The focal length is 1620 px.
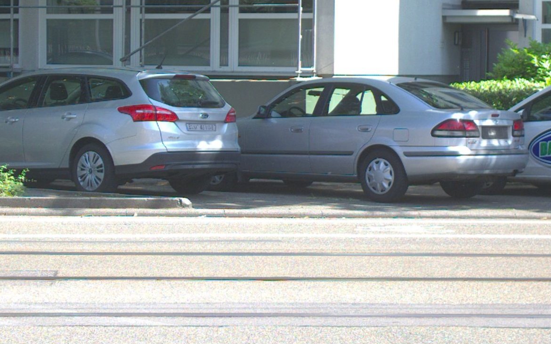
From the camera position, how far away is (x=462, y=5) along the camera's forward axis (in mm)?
32467

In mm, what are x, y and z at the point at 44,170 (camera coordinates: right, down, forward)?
(-2492, -17, 17400)

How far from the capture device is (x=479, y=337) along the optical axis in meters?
9.17

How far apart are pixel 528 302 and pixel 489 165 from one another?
7.39 meters

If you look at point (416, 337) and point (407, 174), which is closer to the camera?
point (416, 337)

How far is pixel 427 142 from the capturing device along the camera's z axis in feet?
58.8

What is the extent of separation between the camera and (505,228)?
15685mm

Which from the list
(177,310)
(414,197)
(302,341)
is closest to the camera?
(302,341)

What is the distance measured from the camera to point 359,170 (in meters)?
18.6

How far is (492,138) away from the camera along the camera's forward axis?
17876 millimetres

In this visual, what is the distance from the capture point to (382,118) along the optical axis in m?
18.3

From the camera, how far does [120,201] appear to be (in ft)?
54.7

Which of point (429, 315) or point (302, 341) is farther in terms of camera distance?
point (429, 315)

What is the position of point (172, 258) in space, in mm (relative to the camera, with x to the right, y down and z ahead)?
(-797, 664, 12515)

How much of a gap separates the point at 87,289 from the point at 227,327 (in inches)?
65.3

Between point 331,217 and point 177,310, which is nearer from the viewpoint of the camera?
point 177,310

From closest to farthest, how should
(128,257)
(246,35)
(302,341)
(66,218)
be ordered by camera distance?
1. (302,341)
2. (128,257)
3. (66,218)
4. (246,35)

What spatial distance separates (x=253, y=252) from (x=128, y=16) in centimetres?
1525

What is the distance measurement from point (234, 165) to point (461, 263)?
6.05 metres

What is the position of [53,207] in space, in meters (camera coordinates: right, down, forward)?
(-2.29, 0.37, 16.63)

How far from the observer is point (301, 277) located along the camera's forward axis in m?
11.6

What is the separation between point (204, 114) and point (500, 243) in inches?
196

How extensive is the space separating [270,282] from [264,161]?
330 inches
